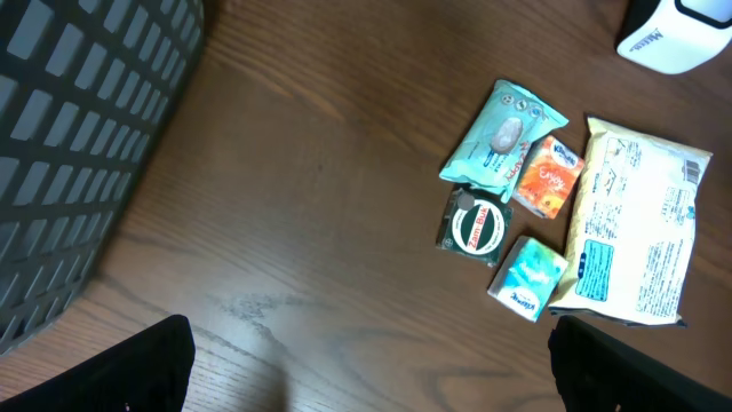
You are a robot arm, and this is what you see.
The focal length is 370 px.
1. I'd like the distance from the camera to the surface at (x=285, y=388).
Approximately 38.0 cm
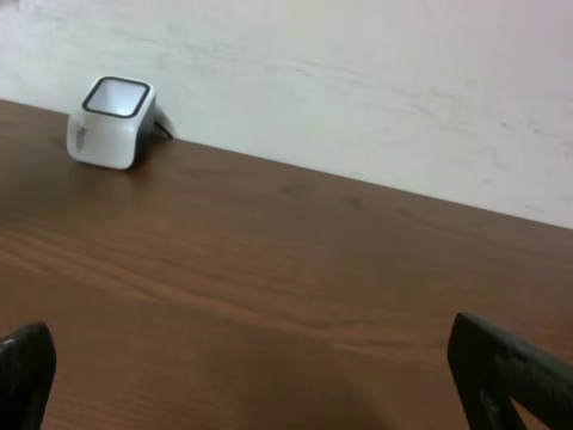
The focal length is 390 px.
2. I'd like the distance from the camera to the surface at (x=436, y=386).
Approximately 31.7 cm
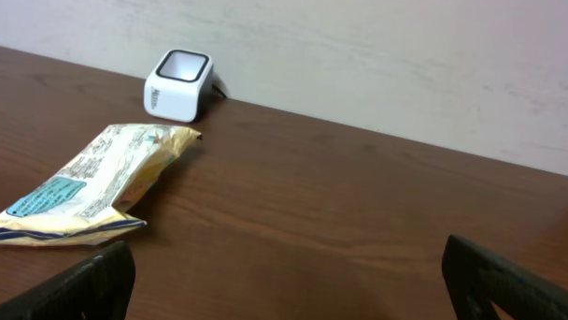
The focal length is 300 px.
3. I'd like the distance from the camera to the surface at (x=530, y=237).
Approximately 41.3 cm
